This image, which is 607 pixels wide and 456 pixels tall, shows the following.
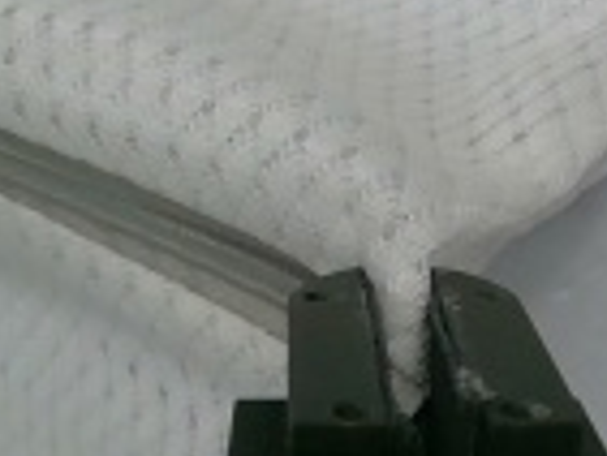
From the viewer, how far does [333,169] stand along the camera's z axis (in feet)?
0.408

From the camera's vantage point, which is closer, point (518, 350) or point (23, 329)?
point (518, 350)

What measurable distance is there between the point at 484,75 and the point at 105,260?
0.070 metres

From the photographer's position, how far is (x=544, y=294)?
0.496 feet

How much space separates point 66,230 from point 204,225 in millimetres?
26

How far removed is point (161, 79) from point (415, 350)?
0.208ft

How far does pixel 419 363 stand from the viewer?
0.104 m

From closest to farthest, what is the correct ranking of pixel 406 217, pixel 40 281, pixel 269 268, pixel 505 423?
1. pixel 505 423
2. pixel 406 217
3. pixel 269 268
4. pixel 40 281

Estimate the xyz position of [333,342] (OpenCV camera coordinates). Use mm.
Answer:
(3, 11, 90)

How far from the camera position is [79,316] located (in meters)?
0.159

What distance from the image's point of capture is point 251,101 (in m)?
0.137

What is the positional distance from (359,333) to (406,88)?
0.076m

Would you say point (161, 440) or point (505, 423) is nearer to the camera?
point (505, 423)

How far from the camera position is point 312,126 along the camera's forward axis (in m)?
0.131

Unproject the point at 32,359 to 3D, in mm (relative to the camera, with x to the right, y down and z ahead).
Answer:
(-47, 23, 163)

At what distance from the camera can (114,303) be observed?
0.152 m

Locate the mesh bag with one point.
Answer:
(187, 2)

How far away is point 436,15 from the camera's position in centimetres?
17.3
